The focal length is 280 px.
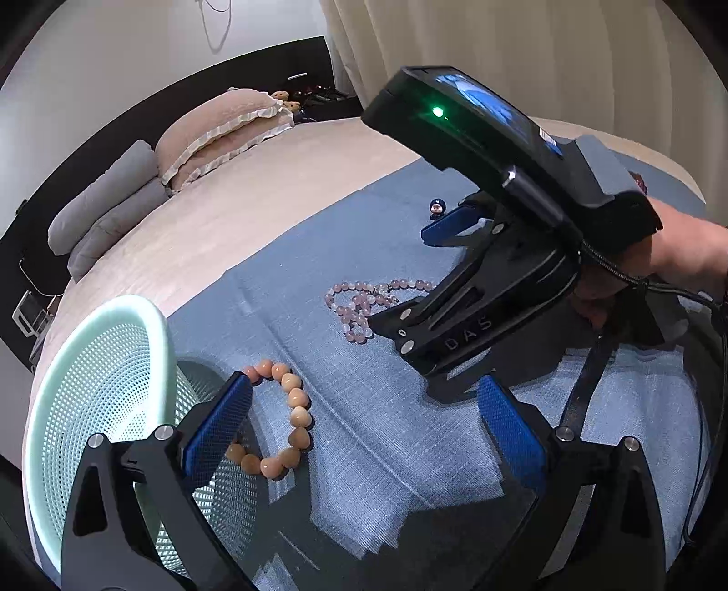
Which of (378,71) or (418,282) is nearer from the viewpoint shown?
(418,282)

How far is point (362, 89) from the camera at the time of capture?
1299mm

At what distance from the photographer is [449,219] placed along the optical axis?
0.20 meters

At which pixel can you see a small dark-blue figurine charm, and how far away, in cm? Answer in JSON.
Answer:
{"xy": [437, 207], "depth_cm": 24.5}

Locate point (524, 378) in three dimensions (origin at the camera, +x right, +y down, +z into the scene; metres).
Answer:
(0.088, 0.045, 0.127)

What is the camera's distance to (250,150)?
1.02 meters

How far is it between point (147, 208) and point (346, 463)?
123.4 centimetres

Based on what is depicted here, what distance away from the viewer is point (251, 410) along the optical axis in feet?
0.50

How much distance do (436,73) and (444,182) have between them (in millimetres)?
233

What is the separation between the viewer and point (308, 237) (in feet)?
0.92

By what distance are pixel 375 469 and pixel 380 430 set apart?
0.071 ft

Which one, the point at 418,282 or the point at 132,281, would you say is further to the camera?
the point at 132,281

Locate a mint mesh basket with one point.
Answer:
[98,387]

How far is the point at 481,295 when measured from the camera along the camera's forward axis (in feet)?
0.32

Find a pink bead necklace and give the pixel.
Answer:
(364,304)

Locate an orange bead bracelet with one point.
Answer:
(285, 418)

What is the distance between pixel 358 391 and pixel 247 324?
0.11 m

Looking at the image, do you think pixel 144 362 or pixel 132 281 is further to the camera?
pixel 132 281

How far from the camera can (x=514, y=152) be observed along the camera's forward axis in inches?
2.79

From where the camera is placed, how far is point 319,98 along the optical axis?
1.32 meters

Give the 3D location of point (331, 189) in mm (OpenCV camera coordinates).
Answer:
(-41, -144, 363)
